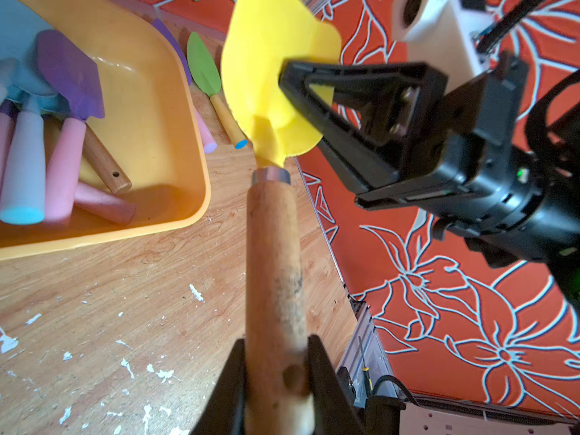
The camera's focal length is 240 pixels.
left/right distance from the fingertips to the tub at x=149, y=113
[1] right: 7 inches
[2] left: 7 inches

[2] left: 7 inches

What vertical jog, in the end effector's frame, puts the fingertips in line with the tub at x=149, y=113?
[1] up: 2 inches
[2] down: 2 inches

[1] up: 2 inches

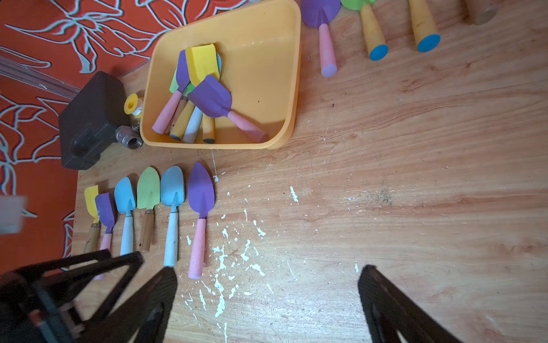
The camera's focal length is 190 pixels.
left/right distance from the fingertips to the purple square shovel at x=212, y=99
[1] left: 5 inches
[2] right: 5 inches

[1] left: 5 inches

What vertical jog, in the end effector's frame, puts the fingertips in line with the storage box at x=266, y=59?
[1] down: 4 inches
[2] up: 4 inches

[2] up: 4 inches

